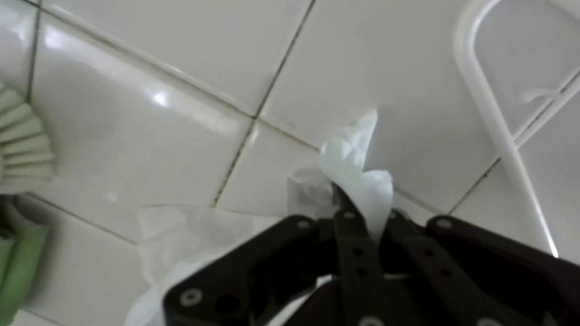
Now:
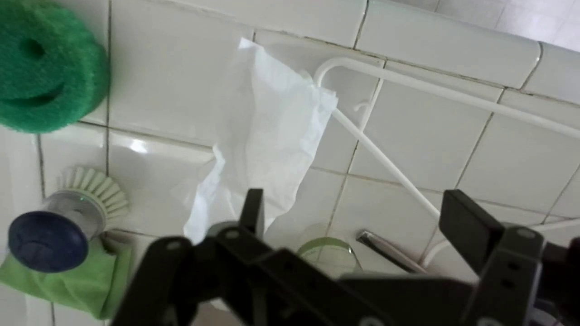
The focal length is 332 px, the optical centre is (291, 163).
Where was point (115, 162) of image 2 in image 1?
[44, 80]
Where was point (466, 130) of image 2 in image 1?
out of view
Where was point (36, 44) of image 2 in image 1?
out of view
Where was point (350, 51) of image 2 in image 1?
out of view
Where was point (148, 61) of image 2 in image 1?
out of view
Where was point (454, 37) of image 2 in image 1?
out of view
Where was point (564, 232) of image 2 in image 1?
out of view
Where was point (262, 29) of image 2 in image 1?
out of view
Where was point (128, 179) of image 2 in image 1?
[64, 117]
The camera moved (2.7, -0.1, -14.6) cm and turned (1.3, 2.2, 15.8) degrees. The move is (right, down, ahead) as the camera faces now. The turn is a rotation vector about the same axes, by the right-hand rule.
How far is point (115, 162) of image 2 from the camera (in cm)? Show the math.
In image 1: (44, 80)
Lens distortion: small
Corrected for the turn = (44, 80) rotated by (-1.3, -2.2, -15.8) degrees = (12, 159)
Parallax in x = 12 - 115 = -103 px
Pixels from centre = 12 - 291 = -279 px
Depth = (focal length * move right - pixels from centre * move ahead) / parallax = (332 * 2.7 - (-279) * (-14.6)) / (-103) = (896.4 - 4073.4) / (-103) = -3177 / (-103) = 30.8 cm
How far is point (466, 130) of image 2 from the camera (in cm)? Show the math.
In image 1: out of view, so can't triangulate
Depth ≈ 30.6 cm
